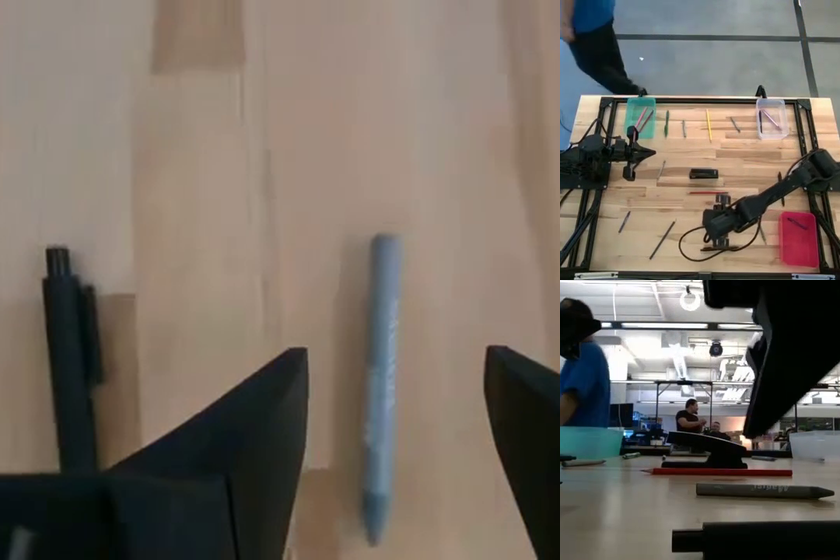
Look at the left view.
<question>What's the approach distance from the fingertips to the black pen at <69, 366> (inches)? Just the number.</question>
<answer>1.1</answer>
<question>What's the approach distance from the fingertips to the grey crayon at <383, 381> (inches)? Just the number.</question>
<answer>1.1</answer>
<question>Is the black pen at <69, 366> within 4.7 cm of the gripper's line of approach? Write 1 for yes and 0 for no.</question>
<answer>0</answer>
